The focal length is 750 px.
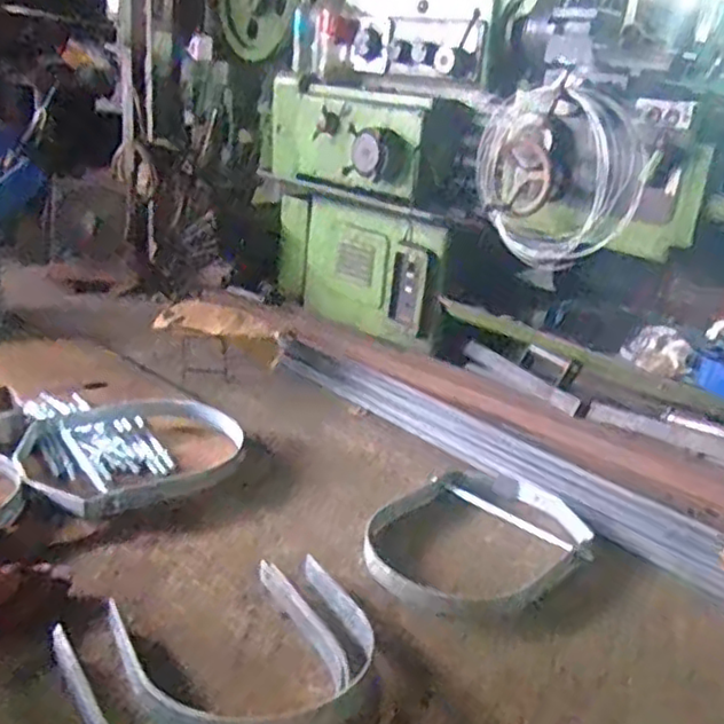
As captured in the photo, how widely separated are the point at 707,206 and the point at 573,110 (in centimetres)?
39.7

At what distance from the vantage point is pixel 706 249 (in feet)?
7.405

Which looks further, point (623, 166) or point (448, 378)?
point (448, 378)

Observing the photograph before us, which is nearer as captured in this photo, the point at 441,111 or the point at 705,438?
the point at 705,438

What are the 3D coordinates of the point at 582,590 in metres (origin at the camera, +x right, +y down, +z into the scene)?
(0.447, 0.463, 1.514)

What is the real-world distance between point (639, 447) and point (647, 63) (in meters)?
0.983

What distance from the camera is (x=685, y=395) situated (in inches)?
76.37

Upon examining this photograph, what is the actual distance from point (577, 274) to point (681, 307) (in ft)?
1.119

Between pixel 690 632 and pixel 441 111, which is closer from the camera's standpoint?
pixel 690 632

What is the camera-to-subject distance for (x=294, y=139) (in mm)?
2842

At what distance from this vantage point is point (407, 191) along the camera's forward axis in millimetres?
2427

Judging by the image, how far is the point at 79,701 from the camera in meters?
1.094

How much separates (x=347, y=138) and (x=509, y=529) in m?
1.446

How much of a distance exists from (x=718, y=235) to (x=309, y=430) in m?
1.355

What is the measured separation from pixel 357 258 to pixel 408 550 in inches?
54.40

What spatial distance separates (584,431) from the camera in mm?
2111

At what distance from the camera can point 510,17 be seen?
7.526 ft

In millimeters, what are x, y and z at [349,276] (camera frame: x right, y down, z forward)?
(-45, -318, 2783)

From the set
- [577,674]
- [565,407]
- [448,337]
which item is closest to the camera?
[577,674]

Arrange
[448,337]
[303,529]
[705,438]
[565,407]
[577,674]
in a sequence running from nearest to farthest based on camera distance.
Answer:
1. [577,674]
2. [303,529]
3. [705,438]
4. [565,407]
5. [448,337]

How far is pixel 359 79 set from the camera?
272.7cm

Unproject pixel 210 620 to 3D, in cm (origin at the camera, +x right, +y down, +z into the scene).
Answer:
(-27.4, 46.7, 134.9)

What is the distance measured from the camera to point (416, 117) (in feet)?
7.626
